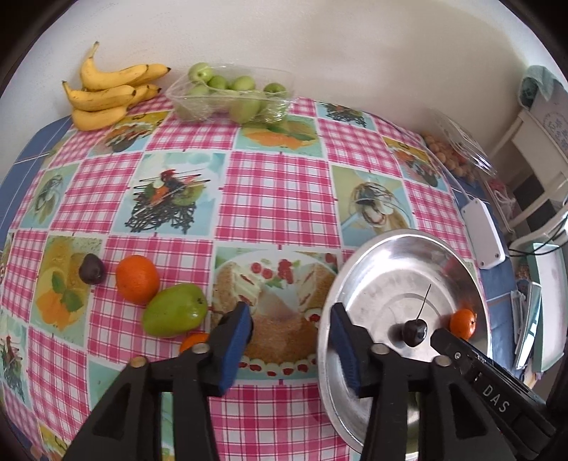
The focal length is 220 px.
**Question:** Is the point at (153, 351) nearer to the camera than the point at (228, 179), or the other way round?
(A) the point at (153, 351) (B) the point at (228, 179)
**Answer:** A

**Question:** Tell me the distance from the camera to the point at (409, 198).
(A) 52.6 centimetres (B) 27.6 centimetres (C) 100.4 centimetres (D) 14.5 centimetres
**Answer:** B

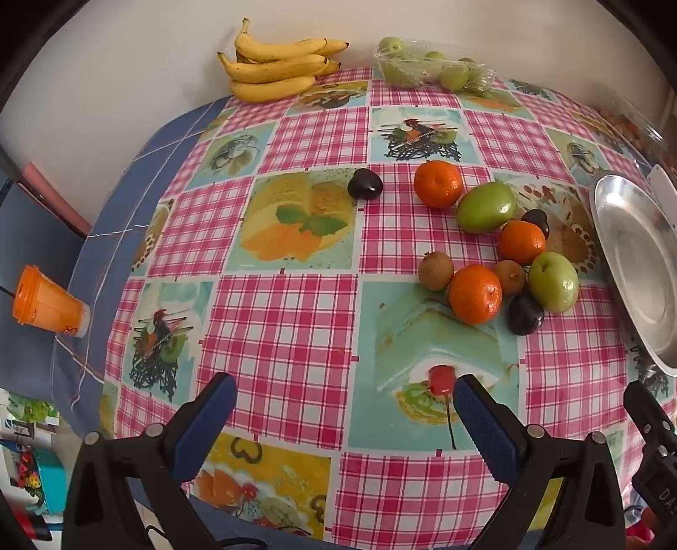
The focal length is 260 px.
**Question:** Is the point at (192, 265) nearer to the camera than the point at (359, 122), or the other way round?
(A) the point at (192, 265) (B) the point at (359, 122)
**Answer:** A

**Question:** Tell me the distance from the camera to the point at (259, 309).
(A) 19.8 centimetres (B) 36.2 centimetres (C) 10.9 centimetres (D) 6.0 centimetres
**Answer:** A

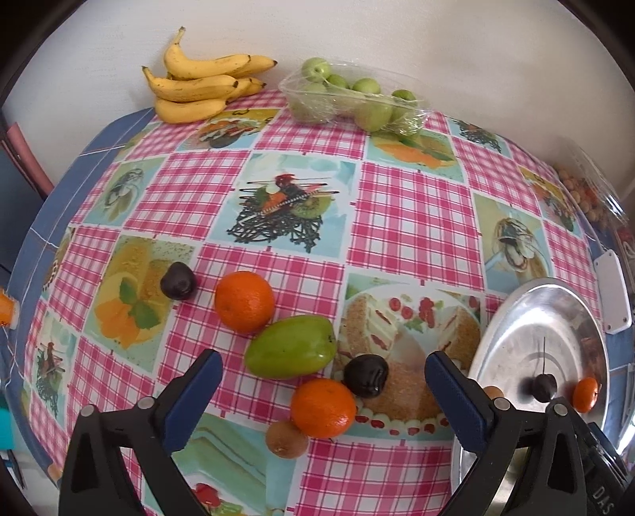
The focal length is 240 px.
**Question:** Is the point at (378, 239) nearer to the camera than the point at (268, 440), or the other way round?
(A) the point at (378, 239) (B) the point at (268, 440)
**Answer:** B

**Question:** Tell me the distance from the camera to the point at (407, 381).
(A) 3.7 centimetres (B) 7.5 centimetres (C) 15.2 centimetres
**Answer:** C

